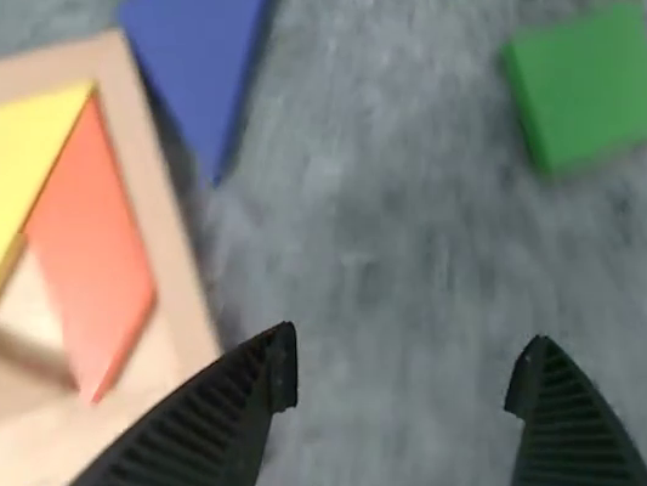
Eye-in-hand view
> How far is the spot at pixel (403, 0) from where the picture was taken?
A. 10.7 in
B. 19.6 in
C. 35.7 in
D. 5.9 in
D.
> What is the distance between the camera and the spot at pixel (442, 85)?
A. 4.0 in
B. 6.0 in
B.
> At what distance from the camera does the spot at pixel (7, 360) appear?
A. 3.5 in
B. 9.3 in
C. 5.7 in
C.
